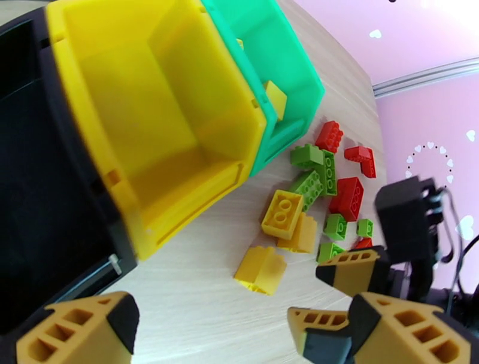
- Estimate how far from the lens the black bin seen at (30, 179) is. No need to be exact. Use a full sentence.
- Seen from the camera, the black bin seen at (30, 179) lies at a depth of 13 centimeters.
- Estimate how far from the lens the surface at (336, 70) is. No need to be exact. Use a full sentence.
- Seen from the camera, the surface at (336, 70) lies at a depth of 48 centimeters.
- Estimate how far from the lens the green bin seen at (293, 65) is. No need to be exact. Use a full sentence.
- Seen from the camera, the green bin seen at (293, 65) lies at a depth of 26 centimeters.
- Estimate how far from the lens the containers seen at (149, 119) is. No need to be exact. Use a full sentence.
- Seen from the camera, the containers seen at (149, 119) lies at a depth of 20 centimeters.
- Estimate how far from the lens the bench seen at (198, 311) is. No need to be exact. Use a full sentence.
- Seen from the camera, the bench seen at (198, 311) lies at a depth of 21 centimeters.
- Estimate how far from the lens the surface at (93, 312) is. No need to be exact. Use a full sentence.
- Seen from the camera, the surface at (93, 312) lies at a depth of 7 centimeters.
